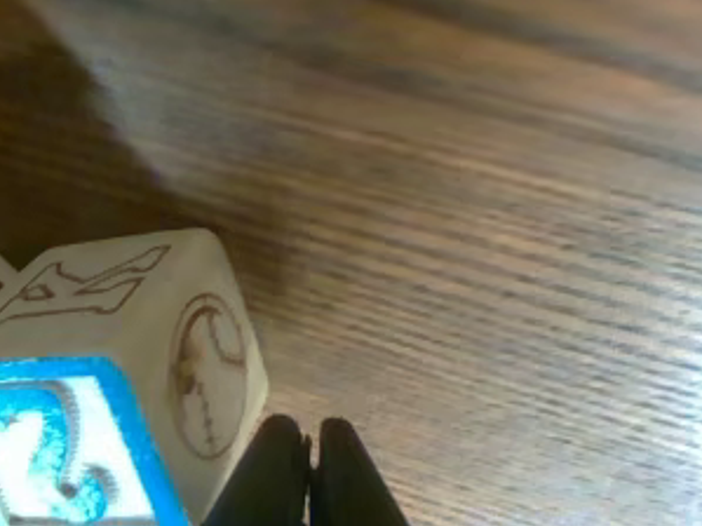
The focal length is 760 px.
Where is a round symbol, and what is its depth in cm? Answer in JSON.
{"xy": [207, 353], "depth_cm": 10.1}
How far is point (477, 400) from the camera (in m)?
0.108
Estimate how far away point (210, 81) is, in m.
0.100
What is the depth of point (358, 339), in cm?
11.0
